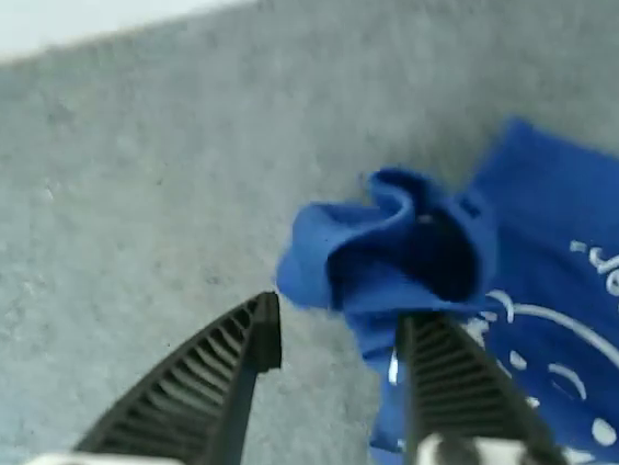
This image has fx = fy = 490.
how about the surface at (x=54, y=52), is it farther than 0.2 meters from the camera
yep
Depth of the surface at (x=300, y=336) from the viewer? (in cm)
28 centimeters.
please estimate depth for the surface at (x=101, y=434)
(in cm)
About 8 centimeters from the camera.
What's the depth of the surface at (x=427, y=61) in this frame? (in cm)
About 29 centimeters from the camera.
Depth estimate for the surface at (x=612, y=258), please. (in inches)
Looks like 9 inches.
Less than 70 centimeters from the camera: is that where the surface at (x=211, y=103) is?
yep
